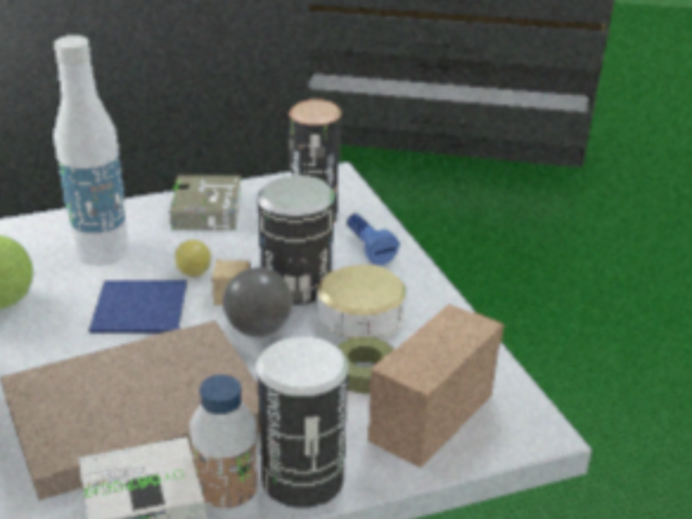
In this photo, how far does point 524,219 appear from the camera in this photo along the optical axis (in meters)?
2.537

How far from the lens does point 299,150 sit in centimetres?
103.5

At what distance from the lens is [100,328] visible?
91.1cm

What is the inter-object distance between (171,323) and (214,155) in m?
0.482

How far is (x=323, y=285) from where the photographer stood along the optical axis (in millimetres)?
928

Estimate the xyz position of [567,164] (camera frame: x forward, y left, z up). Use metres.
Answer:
(2.781, -0.617, 0.261)

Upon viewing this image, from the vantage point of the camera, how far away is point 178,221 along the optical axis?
107.1 centimetres

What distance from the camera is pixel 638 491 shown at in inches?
67.60

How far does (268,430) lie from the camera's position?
692mm

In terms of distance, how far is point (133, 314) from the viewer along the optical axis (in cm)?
93.2

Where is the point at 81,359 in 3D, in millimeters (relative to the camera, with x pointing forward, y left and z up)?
(839, 235, -88)

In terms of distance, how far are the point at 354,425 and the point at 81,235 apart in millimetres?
377

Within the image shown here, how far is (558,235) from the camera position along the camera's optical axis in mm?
2469

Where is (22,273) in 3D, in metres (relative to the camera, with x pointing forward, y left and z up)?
(0.919, 0.314, -0.013)
